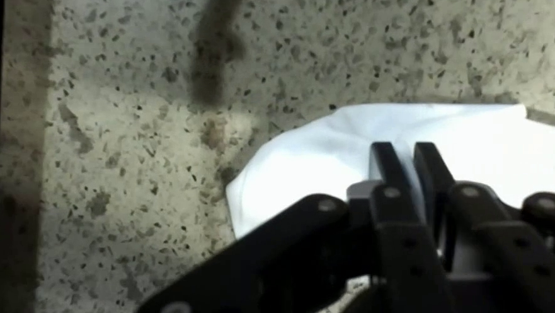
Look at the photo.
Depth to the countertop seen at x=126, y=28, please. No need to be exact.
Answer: Looks like 19 cm.
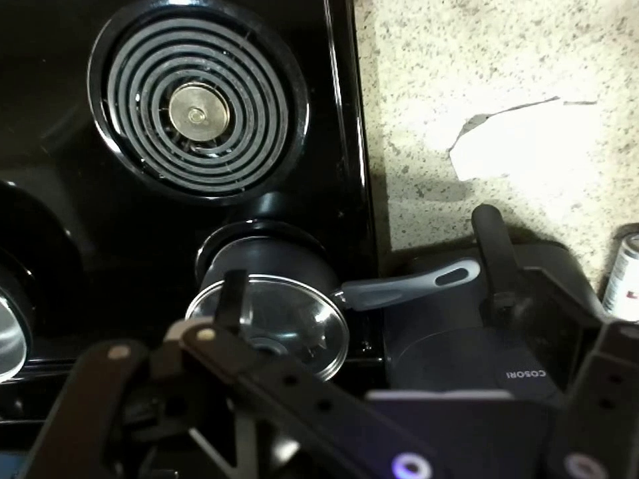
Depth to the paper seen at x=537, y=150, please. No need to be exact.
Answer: Looks like 58 cm.
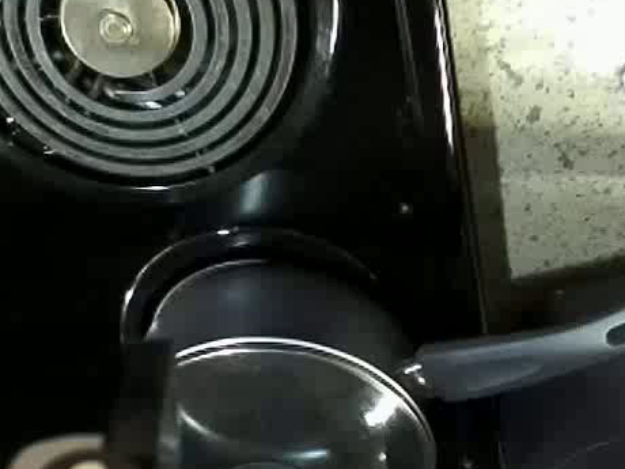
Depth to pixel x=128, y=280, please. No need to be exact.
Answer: Looks like 63 cm.
